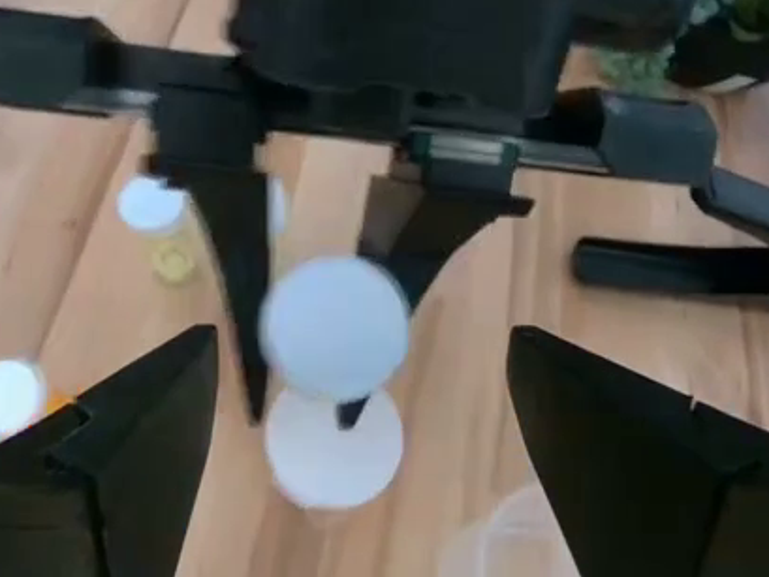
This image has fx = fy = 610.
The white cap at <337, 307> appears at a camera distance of 10.9 centimetres.
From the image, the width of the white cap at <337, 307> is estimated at 2.6 centimetres.
